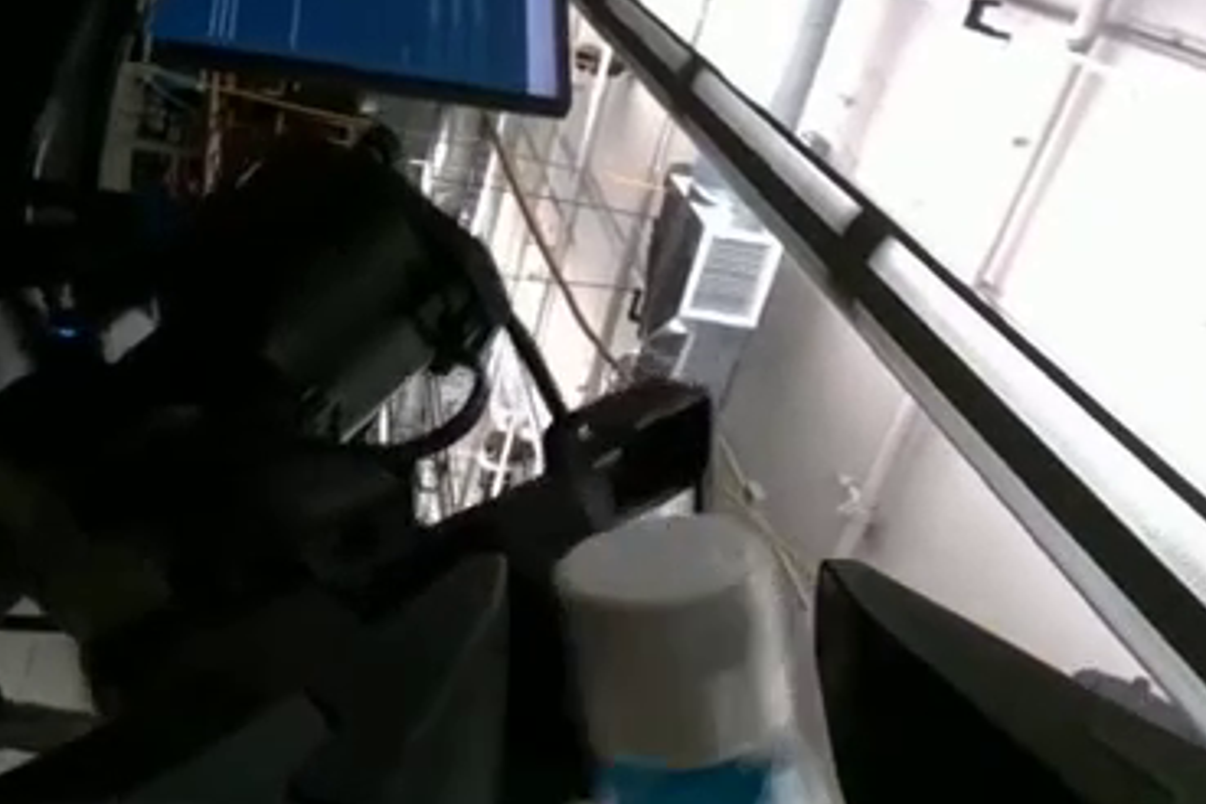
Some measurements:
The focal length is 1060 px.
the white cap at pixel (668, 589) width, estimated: 23 mm
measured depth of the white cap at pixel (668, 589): 113 mm
